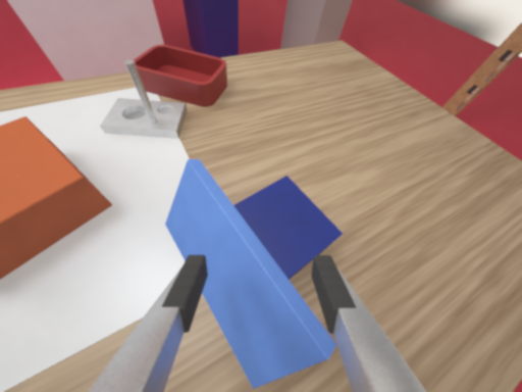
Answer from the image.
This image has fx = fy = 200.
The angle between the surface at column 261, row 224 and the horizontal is 0 deg.
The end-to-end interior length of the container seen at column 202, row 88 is 0.11 meters.
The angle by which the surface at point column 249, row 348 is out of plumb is 29 deg.
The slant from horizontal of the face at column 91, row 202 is 90 deg.
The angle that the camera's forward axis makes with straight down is 33 deg.
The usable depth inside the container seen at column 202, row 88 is 0.03 meters.
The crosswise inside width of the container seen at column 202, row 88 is 0.07 meters.
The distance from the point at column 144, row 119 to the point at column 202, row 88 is 0.08 meters.
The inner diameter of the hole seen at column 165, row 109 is 0.02 meters.
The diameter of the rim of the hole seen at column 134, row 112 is 0.03 meters.
